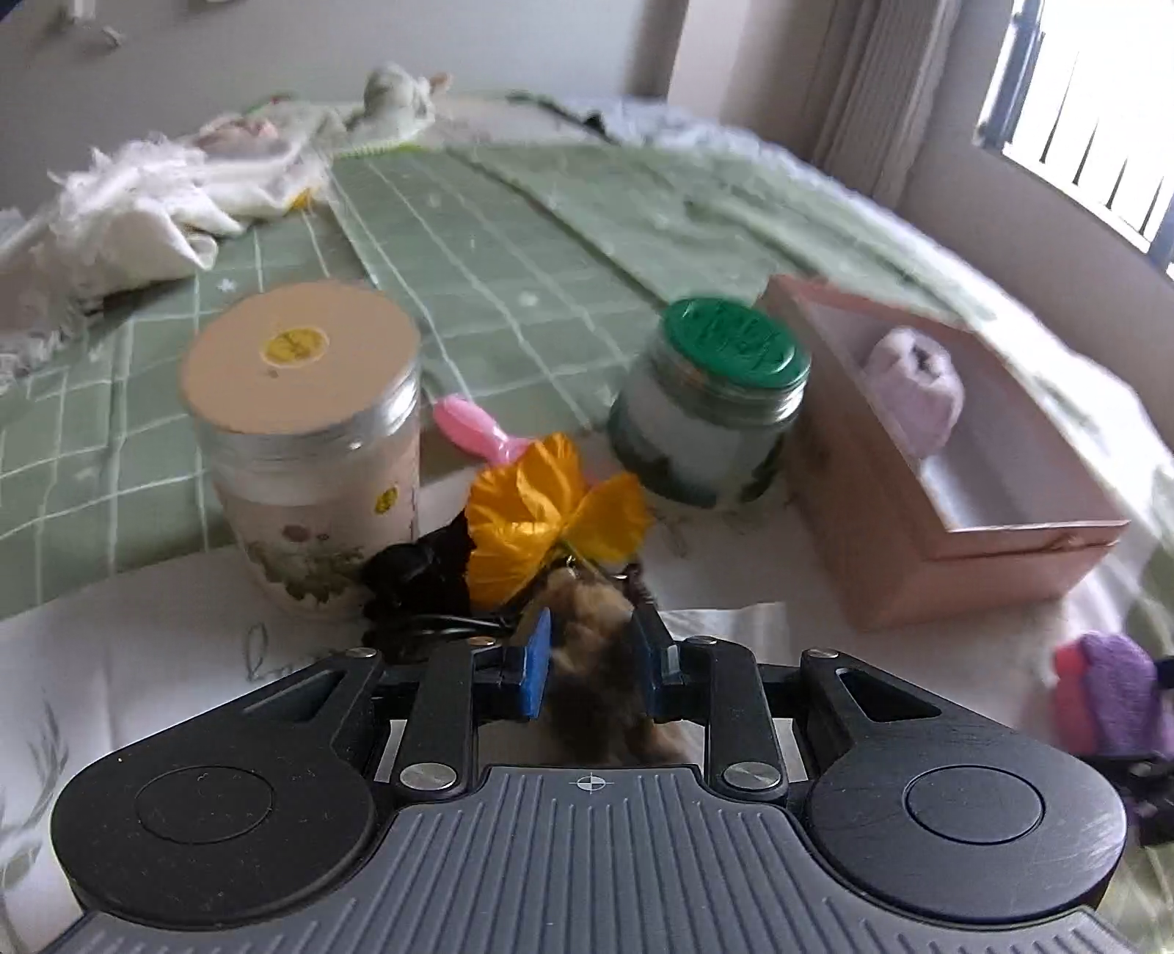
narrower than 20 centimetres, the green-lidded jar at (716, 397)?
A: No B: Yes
B
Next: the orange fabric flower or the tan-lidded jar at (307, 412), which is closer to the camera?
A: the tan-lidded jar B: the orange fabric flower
A
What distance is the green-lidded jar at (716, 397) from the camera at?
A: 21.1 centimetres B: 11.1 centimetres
A
